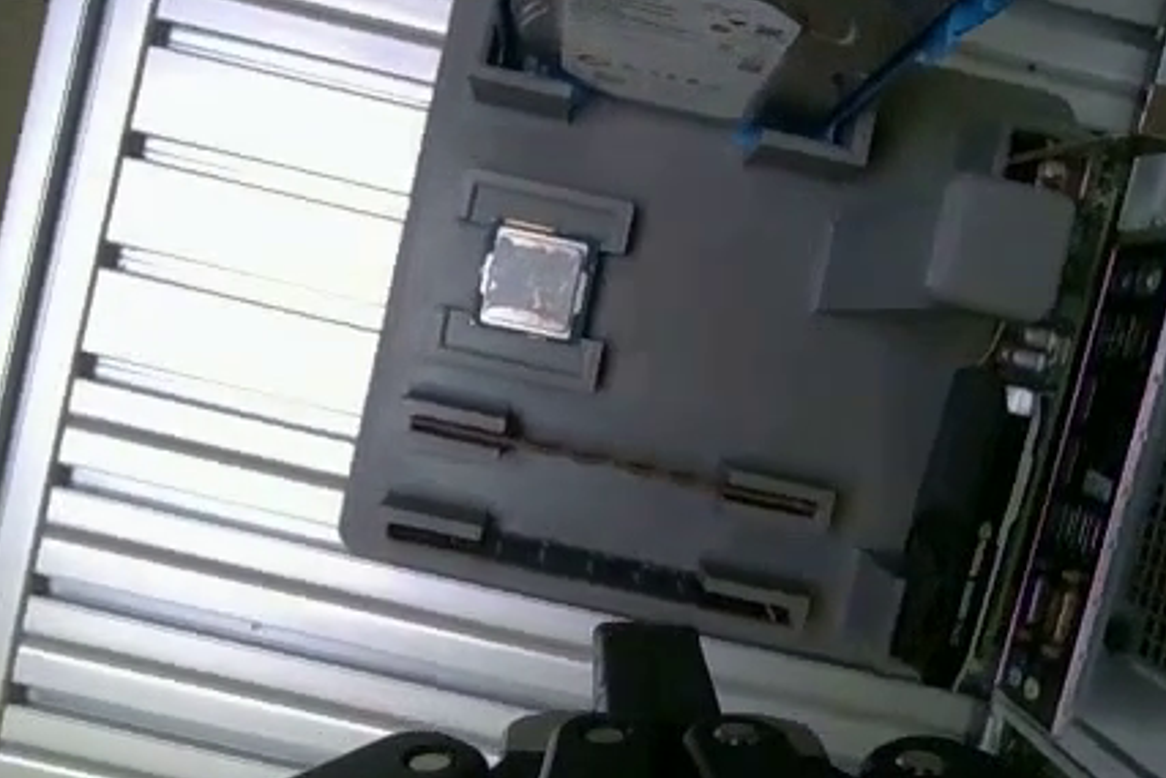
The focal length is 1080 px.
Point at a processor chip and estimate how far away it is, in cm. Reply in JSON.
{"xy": [533, 277], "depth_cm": 35.4}
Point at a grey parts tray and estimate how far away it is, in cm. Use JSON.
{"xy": [632, 419], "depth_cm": 36.7}
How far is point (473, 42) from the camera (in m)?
0.362
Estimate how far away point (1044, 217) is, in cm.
23.1
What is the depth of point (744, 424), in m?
0.368
